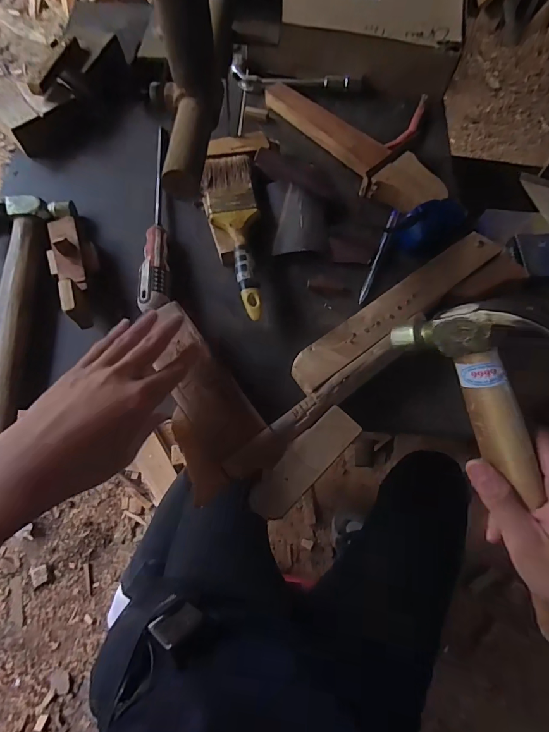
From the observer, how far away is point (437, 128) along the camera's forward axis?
57.7 cm

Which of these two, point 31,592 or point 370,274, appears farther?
point 31,592

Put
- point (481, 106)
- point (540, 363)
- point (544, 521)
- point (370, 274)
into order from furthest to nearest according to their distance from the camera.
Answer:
point (481, 106) > point (540, 363) > point (370, 274) > point (544, 521)

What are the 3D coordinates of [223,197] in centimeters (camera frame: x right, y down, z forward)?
(-6.1, -20.1, 46.2)

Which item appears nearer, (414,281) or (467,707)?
(414,281)

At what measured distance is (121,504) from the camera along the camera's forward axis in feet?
3.971

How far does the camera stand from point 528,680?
3.232 feet

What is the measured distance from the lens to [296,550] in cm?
113.3

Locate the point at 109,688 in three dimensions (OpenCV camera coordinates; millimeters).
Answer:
(-208, 408, 491)

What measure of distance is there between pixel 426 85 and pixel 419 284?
1.197 feet

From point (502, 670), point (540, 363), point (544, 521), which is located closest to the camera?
point (544, 521)

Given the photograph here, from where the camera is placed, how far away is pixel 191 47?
0.817ft

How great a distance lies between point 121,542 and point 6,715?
1.623 ft

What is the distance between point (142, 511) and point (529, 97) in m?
2.588

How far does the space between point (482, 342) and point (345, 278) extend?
9.26 inches

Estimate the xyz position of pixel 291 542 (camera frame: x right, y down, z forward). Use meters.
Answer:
(0.051, 0.515, 1.133)

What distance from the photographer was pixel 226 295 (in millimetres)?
452

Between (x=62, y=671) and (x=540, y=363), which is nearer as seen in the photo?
(x=540, y=363)

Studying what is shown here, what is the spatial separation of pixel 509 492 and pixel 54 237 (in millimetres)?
495

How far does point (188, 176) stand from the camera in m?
0.249

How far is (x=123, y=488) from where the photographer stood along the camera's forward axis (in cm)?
122.2

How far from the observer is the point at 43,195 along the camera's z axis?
0.507 m

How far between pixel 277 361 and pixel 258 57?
0.483 meters
